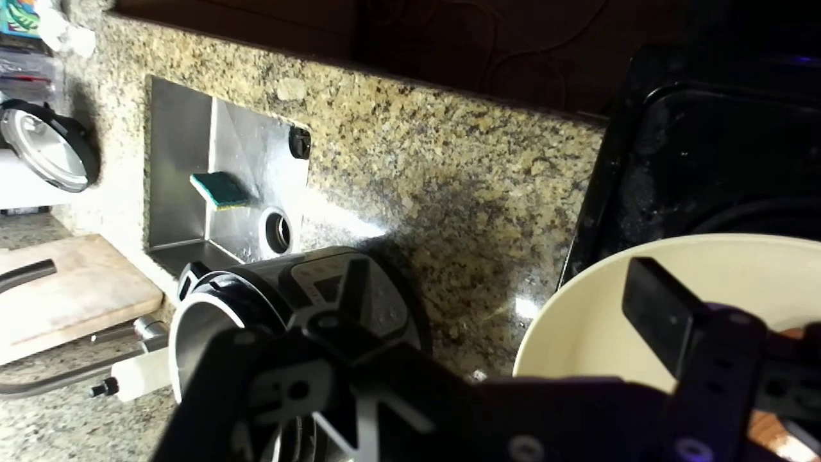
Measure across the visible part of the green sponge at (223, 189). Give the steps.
Actual size ~ 10.0 cm
Edge pixels: (198, 192), (246, 188)
Apparent size = sqrt((246 - 198)**2 + (192 - 188)**2) = 48 px
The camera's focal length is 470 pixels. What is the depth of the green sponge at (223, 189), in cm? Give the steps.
Depth = focal length * actual size / apparent size = 470 * 10.0 / 48 = 97.9 cm
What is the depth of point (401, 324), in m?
0.484
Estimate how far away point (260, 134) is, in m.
0.977
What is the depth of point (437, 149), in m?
0.517
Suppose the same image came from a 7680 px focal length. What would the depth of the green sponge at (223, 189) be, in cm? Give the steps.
Depth = focal length * actual size / apparent size = 7680 * 10.0 / 48 = 1600.0 cm
